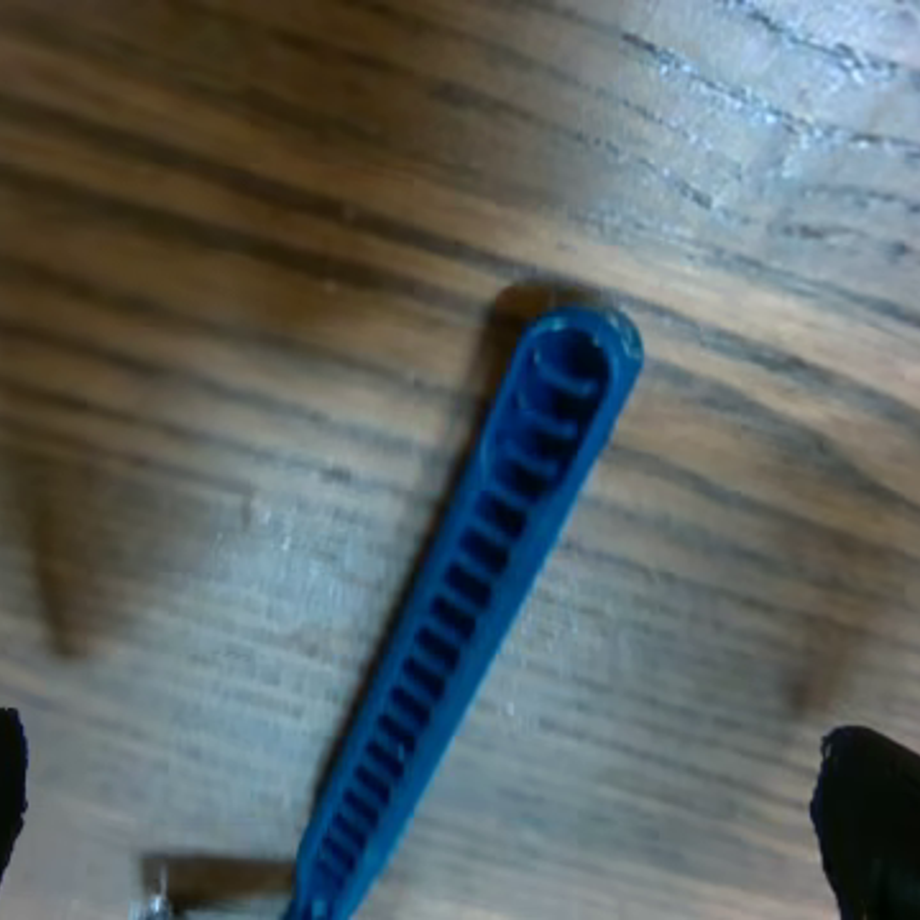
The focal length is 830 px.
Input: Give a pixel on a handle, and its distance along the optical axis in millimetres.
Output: (479, 589), 93 millimeters
